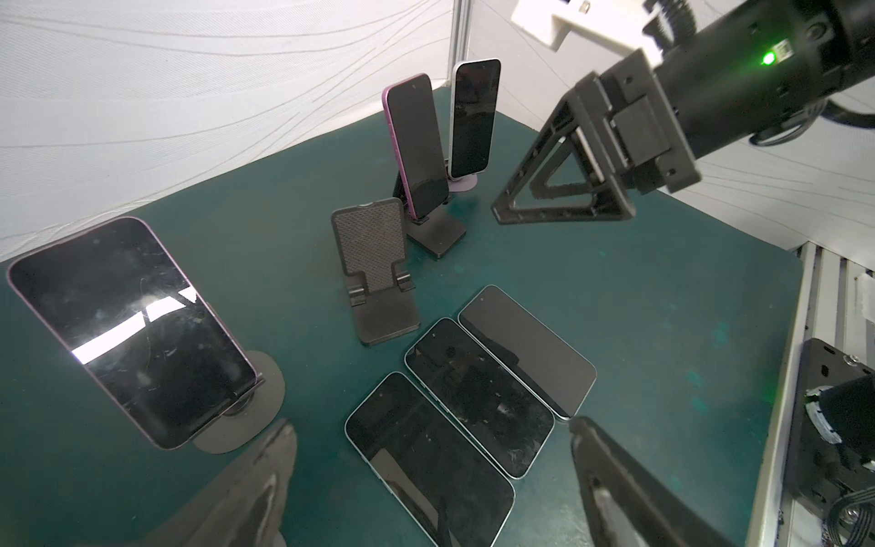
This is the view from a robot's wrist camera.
Query: Is the black folding stand at (x=438, y=234) on the left or right of the gripper as seen in the photo?
Result: Right
Query: Is the pink-rimmed phone at (x=416, y=141) right of the gripper or left of it?
Result: Left
Query: How far left or right, up or down, and forward or back must the fingertips move to reach the white-rimmed phone at (x=473, y=119), in inches?
Result: 2.5 inches right, 2.5 inches up, 15.7 inches forward
Query: Quick one: lateral offset from the jaws to the grey disc-footed stand at (x=268, y=398), in inches?
Result: 6.0 inches left
Query: How far are the fingers' ends from the purple-edged phone at (x=128, y=326), in inches?
Result: About 9.1 inches
Query: how much further forward from the fingertips to the grey disc-footed stand at (x=268, y=398)
(in inches)
Result: About 5.8 inches
Query: left or right of the gripper, the empty black stand at (x=374, y=265)?
Result: Left
